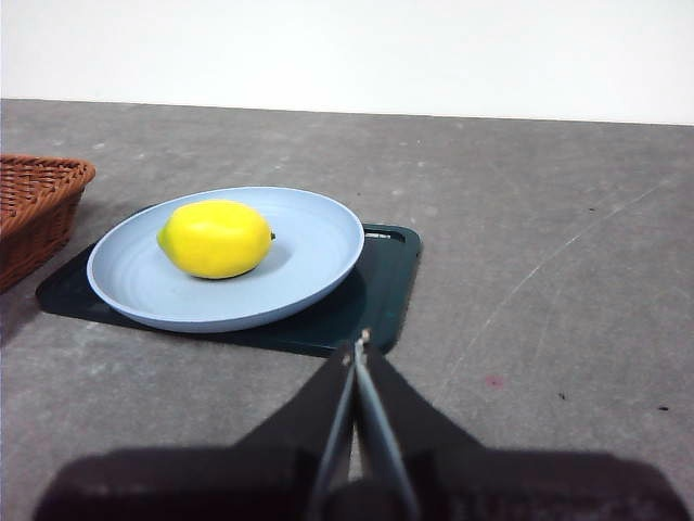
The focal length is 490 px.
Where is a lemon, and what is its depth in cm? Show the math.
Location: (215, 237)
Edges: (159, 243), (273, 235)
Size in the image = sqrt((273 - 159)**2 + (243 - 235)**2) = 114 px
Physical size ~ 7.9 cm
Depth = focal length * physical size / size in the image = 490 * 7.9 / 114 = 34.0 cm
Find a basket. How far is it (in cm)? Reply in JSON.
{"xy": [34, 213], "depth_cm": 35.1}
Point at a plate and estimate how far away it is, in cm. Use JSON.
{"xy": [313, 272], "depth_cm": 36.4}
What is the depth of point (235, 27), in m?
0.721
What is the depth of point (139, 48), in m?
0.764
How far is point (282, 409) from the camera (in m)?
0.091
